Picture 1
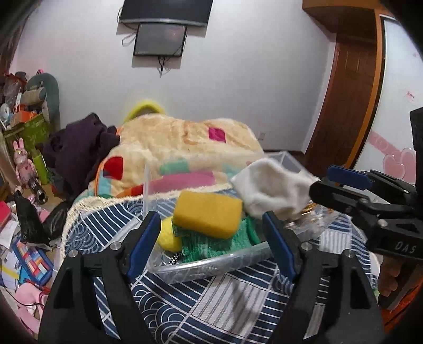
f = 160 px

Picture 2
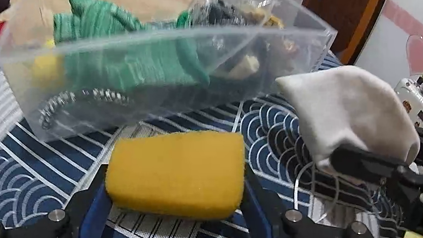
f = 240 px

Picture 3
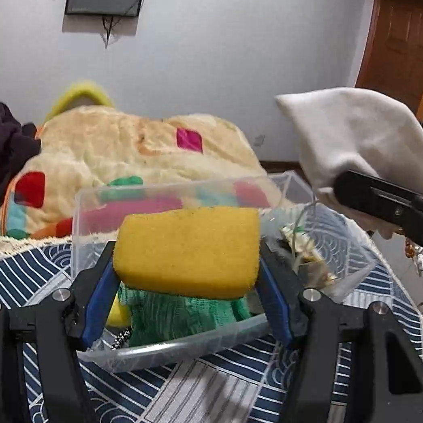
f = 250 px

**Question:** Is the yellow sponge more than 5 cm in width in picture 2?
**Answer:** No.

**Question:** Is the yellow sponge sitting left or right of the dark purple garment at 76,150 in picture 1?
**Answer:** Right.

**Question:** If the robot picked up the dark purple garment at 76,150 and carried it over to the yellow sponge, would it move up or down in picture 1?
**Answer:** Down.

